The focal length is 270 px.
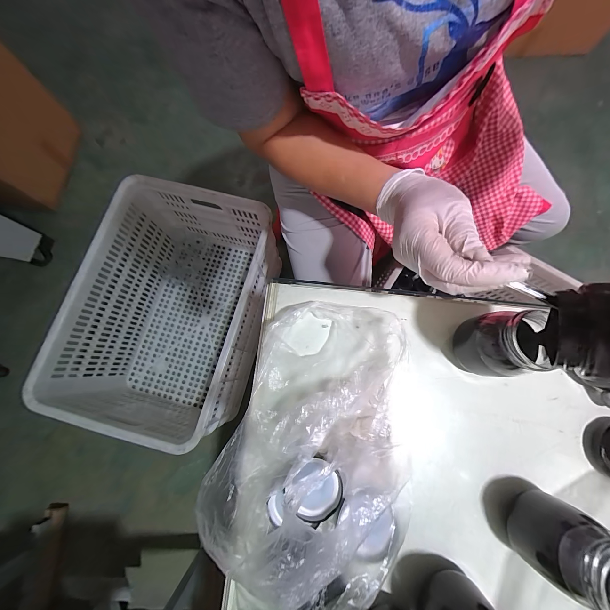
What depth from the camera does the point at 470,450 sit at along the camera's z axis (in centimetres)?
29.9

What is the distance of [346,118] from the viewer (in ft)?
0.898

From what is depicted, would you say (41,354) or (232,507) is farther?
(41,354)

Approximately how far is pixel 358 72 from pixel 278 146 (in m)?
0.130

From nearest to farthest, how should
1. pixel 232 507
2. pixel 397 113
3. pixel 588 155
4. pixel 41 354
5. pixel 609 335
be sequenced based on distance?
pixel 609 335, pixel 232 507, pixel 397 113, pixel 41 354, pixel 588 155

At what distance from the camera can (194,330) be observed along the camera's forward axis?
945mm

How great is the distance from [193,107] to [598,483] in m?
1.669

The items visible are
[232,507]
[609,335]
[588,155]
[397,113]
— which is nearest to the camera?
[609,335]

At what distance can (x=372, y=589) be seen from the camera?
22.7 cm

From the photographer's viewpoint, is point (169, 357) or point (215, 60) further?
point (169, 357)

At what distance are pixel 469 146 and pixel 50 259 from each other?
1404 mm

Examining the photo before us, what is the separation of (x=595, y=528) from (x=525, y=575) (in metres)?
0.093

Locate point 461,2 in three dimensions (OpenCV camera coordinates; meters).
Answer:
(0.108, -0.208, 0.183)

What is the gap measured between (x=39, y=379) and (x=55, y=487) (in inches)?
18.85

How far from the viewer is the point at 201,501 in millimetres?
236

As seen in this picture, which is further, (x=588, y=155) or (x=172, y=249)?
(x=588, y=155)

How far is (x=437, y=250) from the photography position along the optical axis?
0.200 meters

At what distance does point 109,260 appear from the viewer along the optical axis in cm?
72.2

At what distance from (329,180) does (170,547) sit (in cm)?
118.7

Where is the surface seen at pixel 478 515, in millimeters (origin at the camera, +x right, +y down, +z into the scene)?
(184, 224, 282)

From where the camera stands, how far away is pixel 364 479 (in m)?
0.261

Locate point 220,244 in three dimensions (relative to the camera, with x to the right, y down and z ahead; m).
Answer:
(-0.308, -0.220, 0.966)

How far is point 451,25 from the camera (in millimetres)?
194
